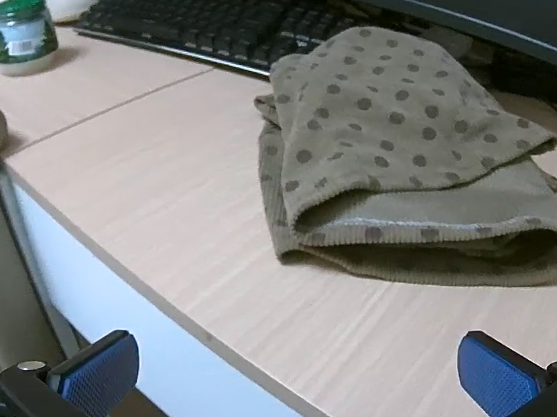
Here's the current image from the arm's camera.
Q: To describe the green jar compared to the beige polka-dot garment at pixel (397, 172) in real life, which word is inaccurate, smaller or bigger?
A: bigger
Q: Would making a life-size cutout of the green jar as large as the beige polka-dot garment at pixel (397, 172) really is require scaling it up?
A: yes
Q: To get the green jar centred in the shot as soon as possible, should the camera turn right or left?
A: left
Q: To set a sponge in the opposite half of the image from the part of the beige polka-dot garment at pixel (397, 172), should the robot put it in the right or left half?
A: left
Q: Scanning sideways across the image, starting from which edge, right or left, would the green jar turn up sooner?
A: left
